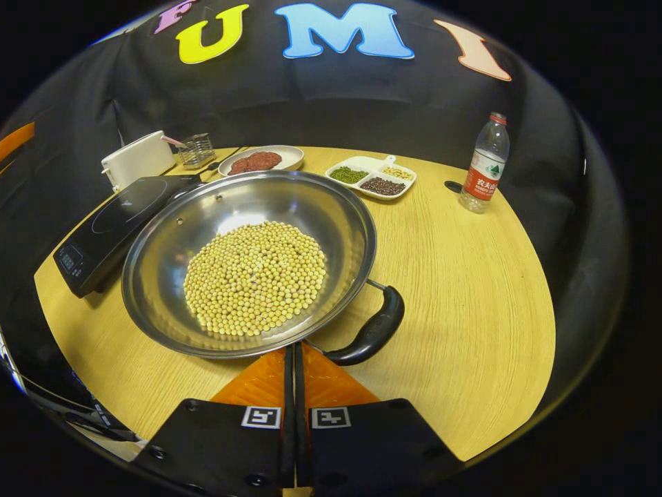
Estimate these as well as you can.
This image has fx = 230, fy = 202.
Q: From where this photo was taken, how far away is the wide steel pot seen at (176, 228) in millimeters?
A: The wide steel pot seen at (176, 228) sits about 235mm away.
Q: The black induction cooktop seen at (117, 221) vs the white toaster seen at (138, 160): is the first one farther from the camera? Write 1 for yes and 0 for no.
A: 0
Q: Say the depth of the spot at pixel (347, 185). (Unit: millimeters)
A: Roughly 384mm.
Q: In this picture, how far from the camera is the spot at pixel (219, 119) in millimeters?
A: It's about 574mm away.
